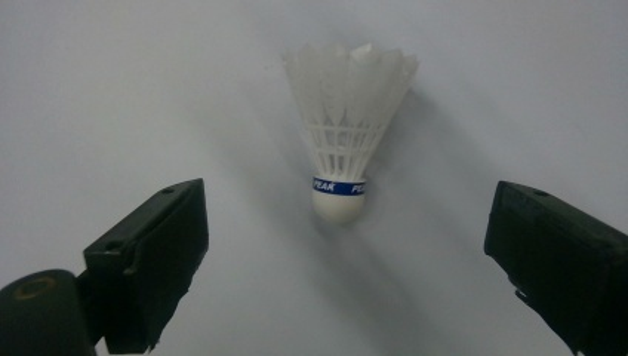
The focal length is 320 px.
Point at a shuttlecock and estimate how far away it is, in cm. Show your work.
Position in the image: (344, 159)
Endpoints: (349, 51), (354, 217)
Apparent size = sqrt((354 - 349)^2 + (217 - 51)^2) = 166 px
Actual size ≈ 7.4 cm
Depth = focal length * actual size / apparent size = 320 * 7.4 / 166 = 14.3 cm
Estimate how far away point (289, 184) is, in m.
0.175
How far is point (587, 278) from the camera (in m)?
0.062
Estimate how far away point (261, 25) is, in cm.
18.5
